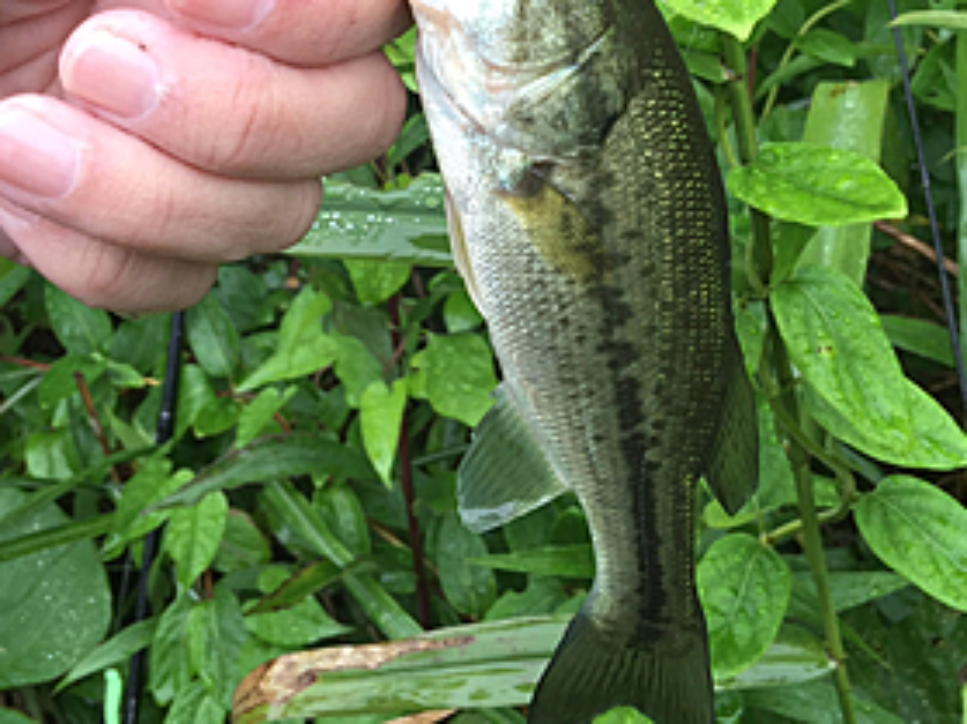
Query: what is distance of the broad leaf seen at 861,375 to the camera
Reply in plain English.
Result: Estimated at 350 millimeters.
